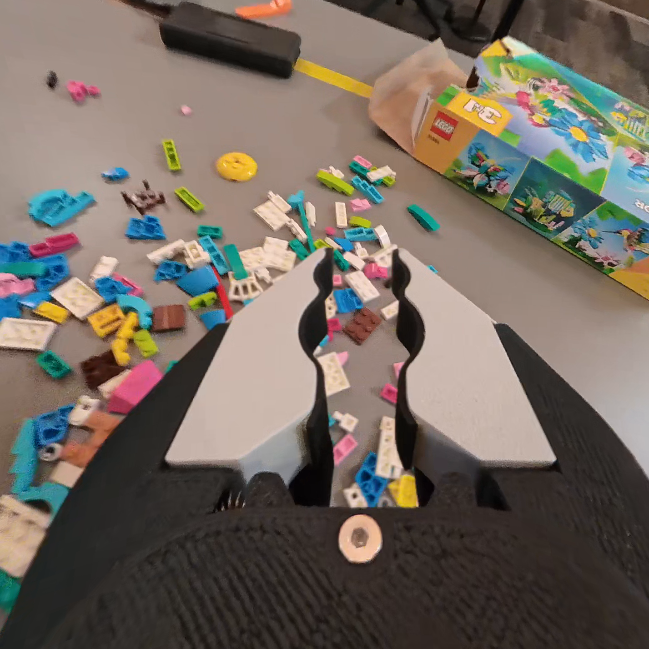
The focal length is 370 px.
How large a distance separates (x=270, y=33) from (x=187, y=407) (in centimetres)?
42.6

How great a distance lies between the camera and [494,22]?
1.976 meters

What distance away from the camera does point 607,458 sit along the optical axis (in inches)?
2.43

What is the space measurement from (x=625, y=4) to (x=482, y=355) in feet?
13.481

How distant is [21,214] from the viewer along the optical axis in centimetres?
26.0

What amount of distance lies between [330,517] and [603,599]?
0.035m

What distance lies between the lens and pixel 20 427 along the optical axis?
209mm

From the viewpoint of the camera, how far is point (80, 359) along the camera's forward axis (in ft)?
0.738

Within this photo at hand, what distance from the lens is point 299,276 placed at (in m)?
0.115

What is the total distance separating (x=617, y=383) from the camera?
0.833 ft

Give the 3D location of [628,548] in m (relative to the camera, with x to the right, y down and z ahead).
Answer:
(0.044, 0.032, 0.052)

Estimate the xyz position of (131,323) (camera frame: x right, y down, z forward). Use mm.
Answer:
(-110, -4, 229)

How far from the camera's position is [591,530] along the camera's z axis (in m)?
0.054

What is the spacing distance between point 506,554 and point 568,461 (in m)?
0.023

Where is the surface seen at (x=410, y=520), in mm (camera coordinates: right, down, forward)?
(13, 27, 54)

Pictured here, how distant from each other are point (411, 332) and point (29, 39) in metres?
0.459

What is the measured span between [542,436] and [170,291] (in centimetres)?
23.2

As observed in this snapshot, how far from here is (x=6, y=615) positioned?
179 mm
